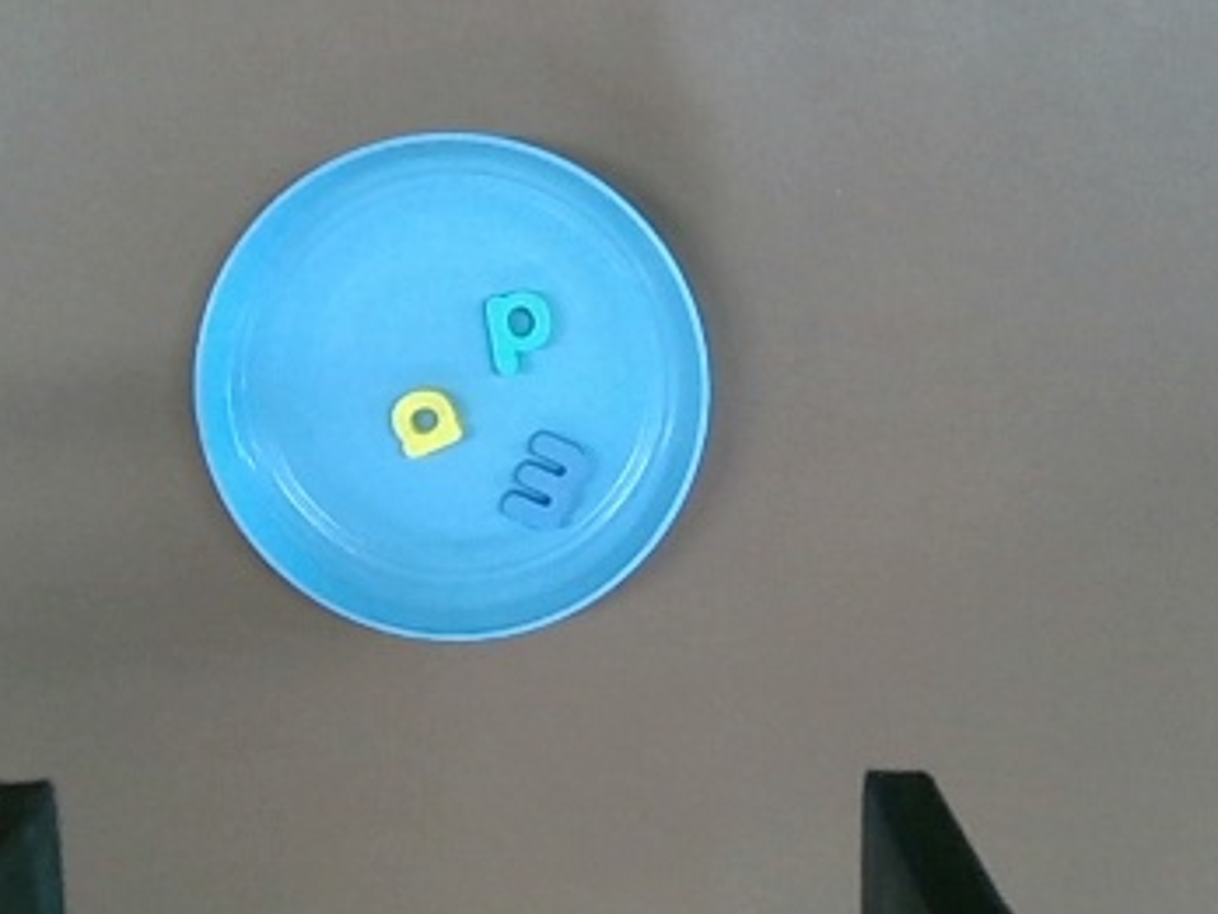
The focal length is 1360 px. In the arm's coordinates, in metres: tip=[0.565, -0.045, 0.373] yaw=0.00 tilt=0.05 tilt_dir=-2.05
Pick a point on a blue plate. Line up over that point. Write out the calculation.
Blue plate: pixel (323, 306)
Where the gripper would land: (548, 326)
Error right in the picture ≈ -0.088 m
Error up in the picture ≈ 0.008 m
Picture right, in the arm's axes = (cos(yaw), sin(yaw)) = (cos(0.00), sin(0.00)) = (1.000, 0.000)
Picture up, in the arm's axes = (-sin(yaw), cos(yaw)) = (0.000, 1.000)
Move = error right × picture right + error up × picture up = -0.088 × (1.000, 0.000) + 0.008 × (0.000, 1.000) = (-0.088, 0.008) m
Target = tip + move = (0.565, -0.045) + (-0.088, 0.008) = (0.477, -0.037) m
Length of the move = √((-0.088)² + 0.008²) = 0.088 m
Lined up already (within 0.02 m)? 0.088 ≥ 0.02, so no
